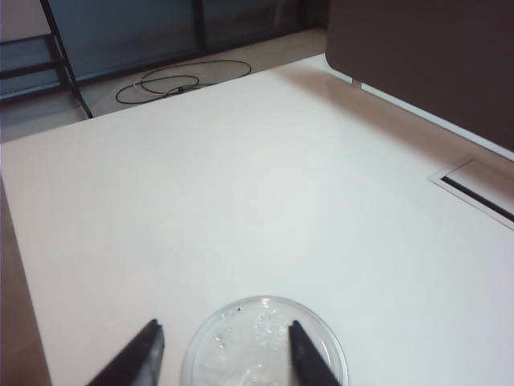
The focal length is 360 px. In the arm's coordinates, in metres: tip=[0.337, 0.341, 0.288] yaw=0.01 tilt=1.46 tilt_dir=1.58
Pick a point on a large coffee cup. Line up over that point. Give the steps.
Large coffee cup: at (266, 342)
Going straight down, the gripper lands: below the image
Offset right in the image ≈ 0.014 m
Offset up in the image ≈ 0.064 m
Image right, in the arm's axes = (cos(yaw), sin(yaw)) = (cos(0.01), sin(0.01)) = (1.000, 0.010)
Image up, in the arm's axes = (-sin(yaw), cos(yaw)) = (-0.010, 1.000)
Move = offset right × image right + offset up × image up = 0.014 × (1.000, 0.010) + 0.064 × (-0.010, 1.000) = (0.013, 0.064) m
Target = tip + move = (0.337, 0.341) + (0.013, 0.064) = (0.350, 0.405) m
Length of the move = √(0.013² + 0.064²) = 0.065 m
Lined up already (within 0.02 m)? 0.065 ≥ 0.02, so no
